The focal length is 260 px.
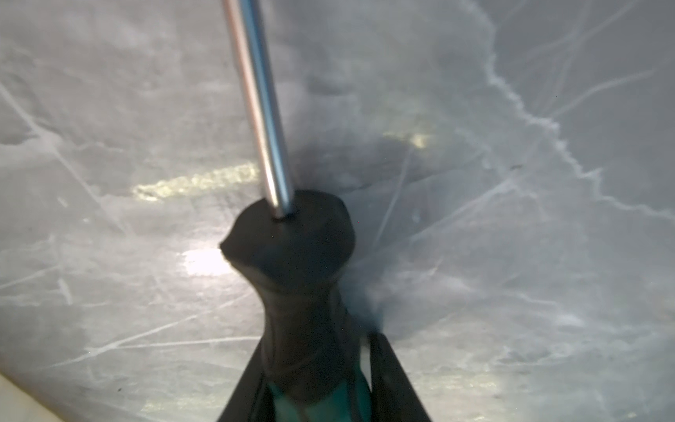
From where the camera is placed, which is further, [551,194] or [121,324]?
[121,324]

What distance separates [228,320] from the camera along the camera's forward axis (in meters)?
0.094

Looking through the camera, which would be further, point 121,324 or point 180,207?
point 121,324

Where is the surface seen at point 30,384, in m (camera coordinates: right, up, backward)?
(-0.135, -0.071, -0.116)

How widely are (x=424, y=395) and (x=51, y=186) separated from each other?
5.78 inches

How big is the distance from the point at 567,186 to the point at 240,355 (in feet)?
0.390

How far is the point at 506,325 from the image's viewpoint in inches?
3.67

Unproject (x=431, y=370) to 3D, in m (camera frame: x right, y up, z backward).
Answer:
(0.037, -0.058, -0.106)

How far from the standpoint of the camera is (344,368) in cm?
7.1

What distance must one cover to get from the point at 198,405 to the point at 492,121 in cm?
15.6

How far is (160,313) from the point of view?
93mm

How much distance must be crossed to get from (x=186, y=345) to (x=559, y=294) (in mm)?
132

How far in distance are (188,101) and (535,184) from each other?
86 millimetres

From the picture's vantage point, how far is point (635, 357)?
0.101m

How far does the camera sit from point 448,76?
0.056 m

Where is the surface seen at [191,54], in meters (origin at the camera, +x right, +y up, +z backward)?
(-0.031, 0.031, -0.054)

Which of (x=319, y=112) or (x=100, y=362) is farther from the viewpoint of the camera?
(x=100, y=362)

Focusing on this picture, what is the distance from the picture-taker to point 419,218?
0.073 m

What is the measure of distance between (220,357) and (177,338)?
0.058 ft

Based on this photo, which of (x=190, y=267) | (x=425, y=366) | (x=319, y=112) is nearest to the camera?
(x=319, y=112)

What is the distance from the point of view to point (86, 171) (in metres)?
0.067

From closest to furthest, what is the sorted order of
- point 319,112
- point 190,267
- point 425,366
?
point 319,112 < point 190,267 < point 425,366

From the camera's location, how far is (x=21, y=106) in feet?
0.195
